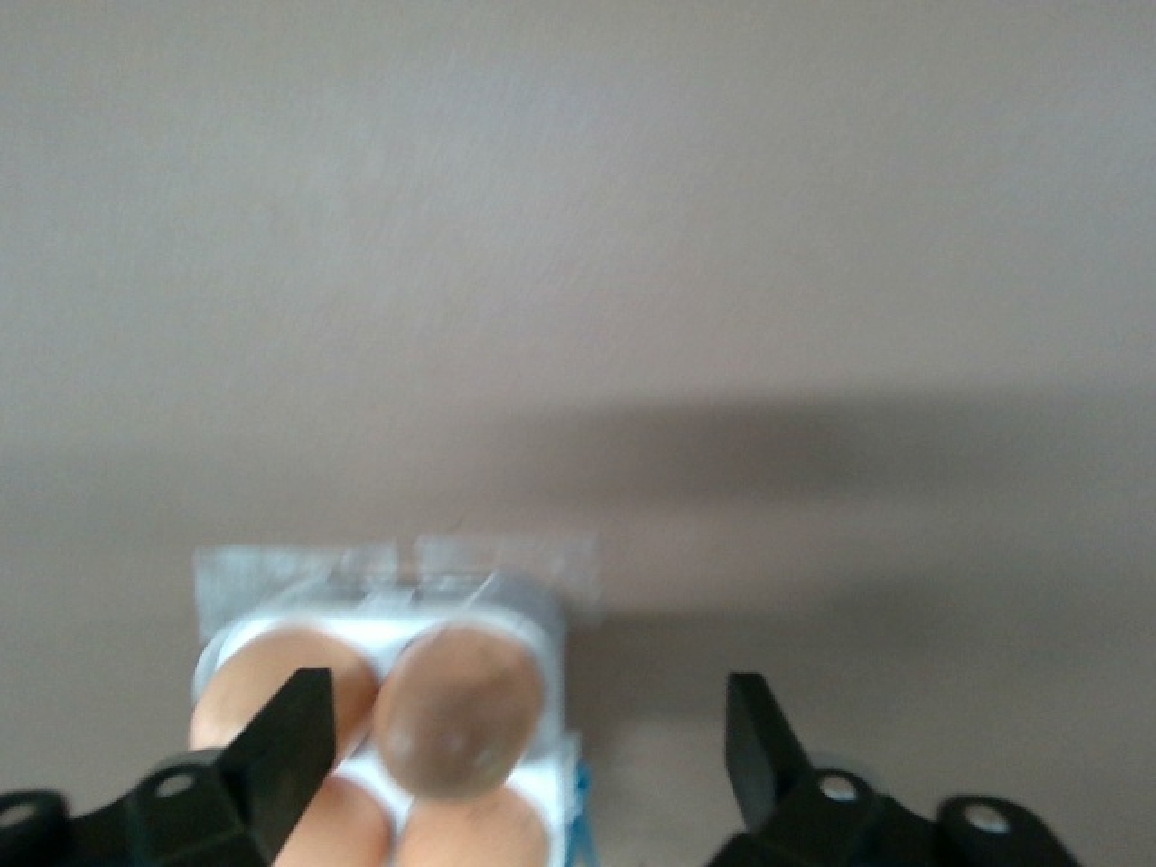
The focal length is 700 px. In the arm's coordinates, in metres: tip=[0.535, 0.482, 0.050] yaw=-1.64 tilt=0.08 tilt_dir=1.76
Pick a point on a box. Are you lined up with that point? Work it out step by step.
Box: pixel (542, 624)
Spot straight below the gripper: (547, 648)
Offset right in the image ≈ -0.003 m
Offset up in the image ≈ 0.003 m
Image right, in the arm's axes = (cos(yaw), sin(yaw)) = (cos(-1.64), sin(-1.64)) = (-0.069, -0.998)
Image up, in the arm's axes = (-sin(yaw), cos(yaw)) = (0.998, -0.069)
Move = offset right * image right + offset up * image up = -0.003 * (-0.069, -0.998) + 0.003 * (0.998, -0.069) = (0.003, 0.003) m
Goal = tip + move = (0.535, 0.482) + (0.003, 0.003) = (0.538, 0.485) m
Length of the move = sqrt(0.003^2 + 0.003^2) = 0.004 m
Lined up (within 0.02 m)? 0.004 < 0.02, so yes
